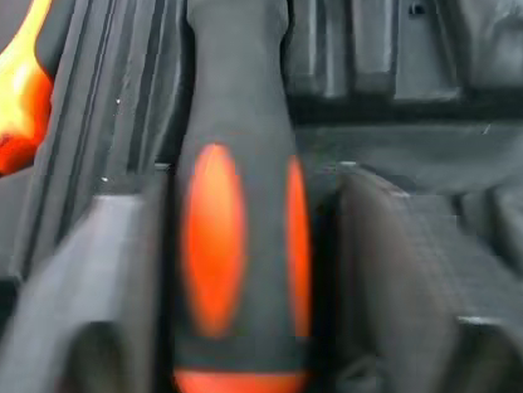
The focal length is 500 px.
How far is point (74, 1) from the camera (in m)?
0.125
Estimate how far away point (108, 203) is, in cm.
7.4
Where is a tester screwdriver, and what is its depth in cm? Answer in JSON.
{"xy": [242, 330], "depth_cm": 7.1}
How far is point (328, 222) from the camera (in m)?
0.091
